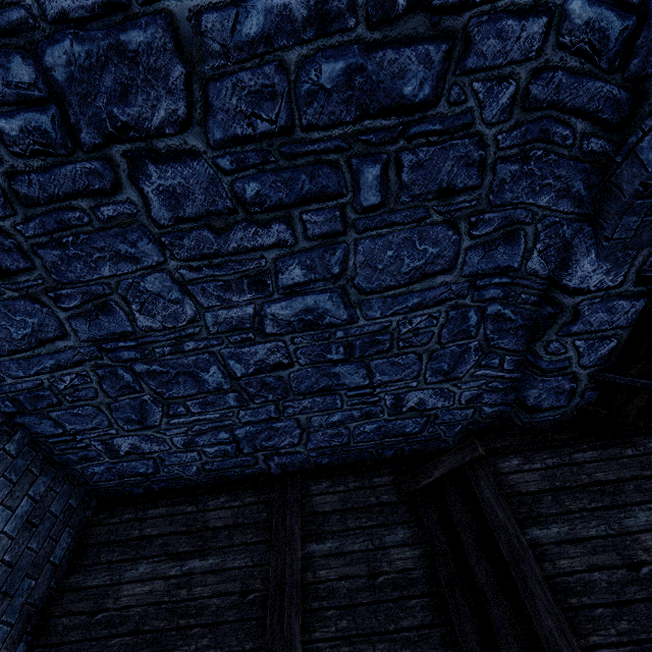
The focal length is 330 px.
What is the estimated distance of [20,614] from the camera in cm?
331

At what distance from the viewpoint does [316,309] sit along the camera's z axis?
2.96m

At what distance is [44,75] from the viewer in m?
1.90

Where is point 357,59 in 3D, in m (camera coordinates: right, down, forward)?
(0.19, -1.60, 1.95)

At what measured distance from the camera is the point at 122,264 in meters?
2.59

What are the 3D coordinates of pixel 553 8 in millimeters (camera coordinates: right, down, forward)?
(1312, -1829, 1879)

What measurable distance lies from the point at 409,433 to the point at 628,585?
218 cm

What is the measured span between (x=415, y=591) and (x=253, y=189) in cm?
400

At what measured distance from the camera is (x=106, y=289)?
8.89ft

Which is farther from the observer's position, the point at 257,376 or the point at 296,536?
the point at 296,536

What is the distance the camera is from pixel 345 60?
6.40 ft

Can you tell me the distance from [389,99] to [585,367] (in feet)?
10.4

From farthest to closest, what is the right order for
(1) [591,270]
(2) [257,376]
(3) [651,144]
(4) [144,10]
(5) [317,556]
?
(5) [317,556], (2) [257,376], (1) [591,270], (3) [651,144], (4) [144,10]

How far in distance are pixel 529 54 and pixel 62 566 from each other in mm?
6521

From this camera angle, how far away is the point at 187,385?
339cm

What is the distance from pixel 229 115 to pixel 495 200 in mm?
1992

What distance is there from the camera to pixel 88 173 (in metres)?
2.21

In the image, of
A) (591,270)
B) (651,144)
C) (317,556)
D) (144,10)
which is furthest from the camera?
(317,556)

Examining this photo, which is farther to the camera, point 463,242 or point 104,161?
point 463,242

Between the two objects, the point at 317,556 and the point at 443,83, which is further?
the point at 317,556

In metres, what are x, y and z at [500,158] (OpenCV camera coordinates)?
(1.25, -1.20, 2.33)

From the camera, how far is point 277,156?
7.29 feet

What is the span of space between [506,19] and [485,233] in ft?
4.26
